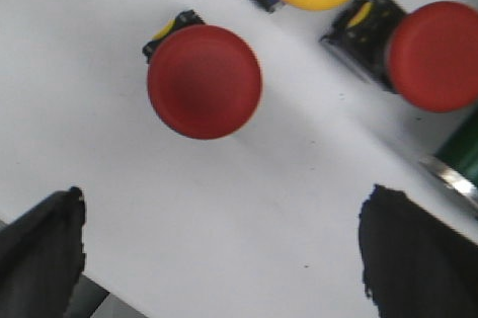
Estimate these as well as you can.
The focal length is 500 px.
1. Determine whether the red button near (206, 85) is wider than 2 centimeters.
yep
